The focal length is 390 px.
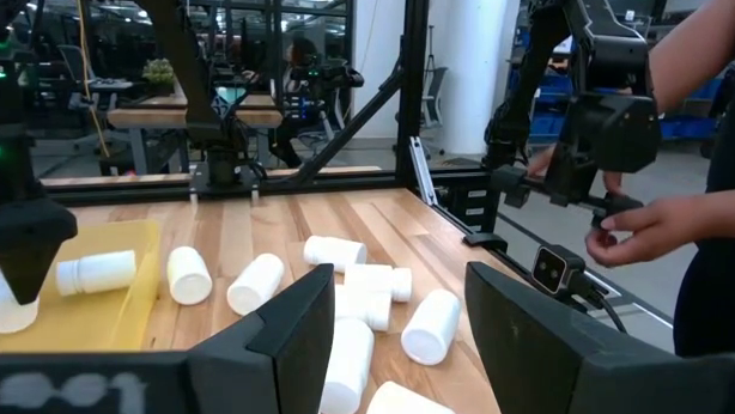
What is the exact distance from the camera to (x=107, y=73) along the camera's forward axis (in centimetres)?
327.2

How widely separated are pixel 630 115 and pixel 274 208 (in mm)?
532

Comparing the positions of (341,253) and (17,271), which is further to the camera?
(341,253)

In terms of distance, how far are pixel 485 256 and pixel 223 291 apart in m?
0.345

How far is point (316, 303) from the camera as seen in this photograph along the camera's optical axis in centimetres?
8.2

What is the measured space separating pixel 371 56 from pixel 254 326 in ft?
12.686

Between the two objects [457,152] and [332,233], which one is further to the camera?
[457,152]

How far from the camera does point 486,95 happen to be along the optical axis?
3.581m

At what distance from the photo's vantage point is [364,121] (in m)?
0.750

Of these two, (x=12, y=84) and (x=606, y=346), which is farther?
(x=12, y=84)

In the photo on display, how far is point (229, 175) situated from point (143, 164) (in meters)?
1.641

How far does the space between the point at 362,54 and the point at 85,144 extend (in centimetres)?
288.6

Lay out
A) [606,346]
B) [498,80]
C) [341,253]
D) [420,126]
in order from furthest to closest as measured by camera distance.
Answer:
[498,80]
[420,126]
[341,253]
[606,346]

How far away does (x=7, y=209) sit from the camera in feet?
0.951

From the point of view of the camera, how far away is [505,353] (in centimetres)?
8.1

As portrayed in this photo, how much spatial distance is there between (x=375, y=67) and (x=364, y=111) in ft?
10.371

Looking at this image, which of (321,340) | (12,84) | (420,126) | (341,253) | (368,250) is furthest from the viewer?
(420,126)

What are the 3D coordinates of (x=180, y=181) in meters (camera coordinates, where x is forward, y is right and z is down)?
(0.763, -0.369, -0.051)

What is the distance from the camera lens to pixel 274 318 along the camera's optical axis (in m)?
0.071

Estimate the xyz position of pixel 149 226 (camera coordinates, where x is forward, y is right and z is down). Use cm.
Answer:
(43.5, -24.6, 2.2)

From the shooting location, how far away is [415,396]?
25.6 cm

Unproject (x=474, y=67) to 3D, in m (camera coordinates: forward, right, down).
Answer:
(3.500, 0.965, -1.257)

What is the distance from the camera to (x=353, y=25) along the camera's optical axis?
11.583 ft
